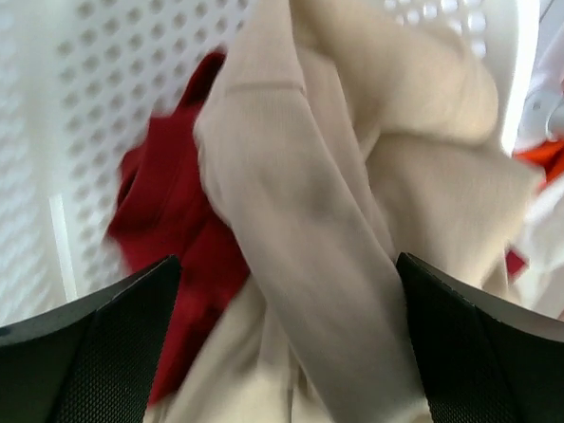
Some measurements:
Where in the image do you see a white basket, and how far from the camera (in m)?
(79, 80), 0.18 metres

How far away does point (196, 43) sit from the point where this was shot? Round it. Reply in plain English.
Estimated at 0.19 metres.

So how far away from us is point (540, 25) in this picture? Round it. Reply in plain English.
Estimated at 0.25 metres.

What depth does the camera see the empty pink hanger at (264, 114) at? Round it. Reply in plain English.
I can't find the empty pink hanger in this picture.

